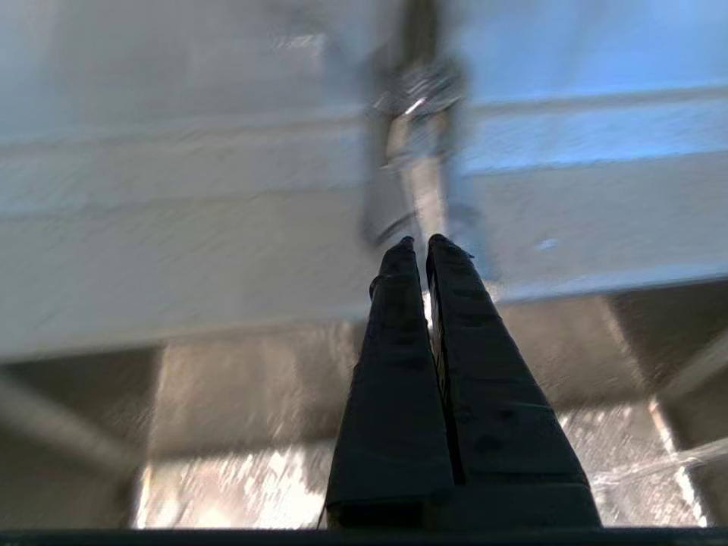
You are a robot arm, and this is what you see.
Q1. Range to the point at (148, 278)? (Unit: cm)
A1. 25

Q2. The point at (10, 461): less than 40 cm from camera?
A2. Yes.

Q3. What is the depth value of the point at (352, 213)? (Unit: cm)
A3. 27

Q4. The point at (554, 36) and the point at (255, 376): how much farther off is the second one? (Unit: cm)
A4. 5

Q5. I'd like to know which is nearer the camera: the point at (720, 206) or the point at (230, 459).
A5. point at (720, 206)

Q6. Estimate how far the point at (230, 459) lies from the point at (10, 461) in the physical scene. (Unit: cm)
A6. 15

